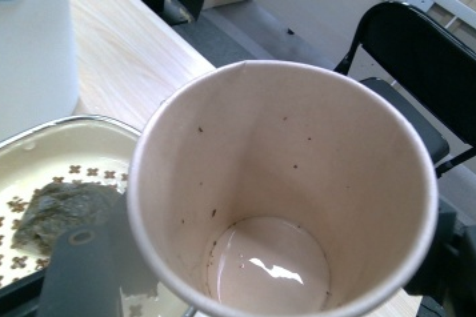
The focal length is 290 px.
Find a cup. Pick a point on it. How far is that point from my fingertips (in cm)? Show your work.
Where the fingertips would meet: pixel (263, 176), depth ≈ 11.2 cm
Cup: pixel (279, 185), depth ≈ 13.5 cm
Ahead = object depth - fingertip depth = 13.5 - 11.2 = 2.3 cm
Right of the fingertips ≈ 0.9 cm
Down from the fingertips ≈ 0.6 cm
Straight-line distance = sqrt(ahead^2 + right^2 + down^2) = sqrt(2.3^2 + 0.9^2 + 0.6^2) = 2.5 cm
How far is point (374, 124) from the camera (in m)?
0.085
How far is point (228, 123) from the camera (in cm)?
9.9
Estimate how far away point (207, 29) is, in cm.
172.0
